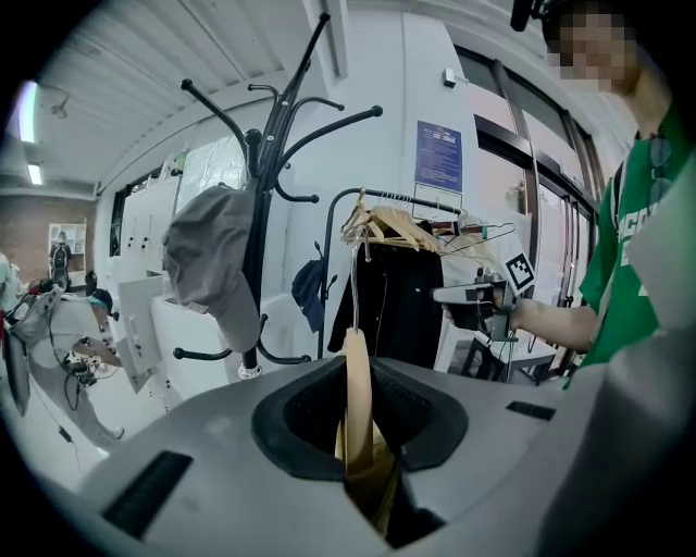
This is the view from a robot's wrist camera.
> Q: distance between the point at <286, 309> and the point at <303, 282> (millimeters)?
Roughly 324 mm in a straight line.
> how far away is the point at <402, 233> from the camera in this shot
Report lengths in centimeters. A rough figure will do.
Around 54 cm.
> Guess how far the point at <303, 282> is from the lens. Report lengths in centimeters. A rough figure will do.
61 cm.
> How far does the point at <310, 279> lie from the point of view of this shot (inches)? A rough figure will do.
Somewhere near 24 in.
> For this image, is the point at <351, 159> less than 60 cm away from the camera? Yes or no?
no
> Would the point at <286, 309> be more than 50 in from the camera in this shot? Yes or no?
no
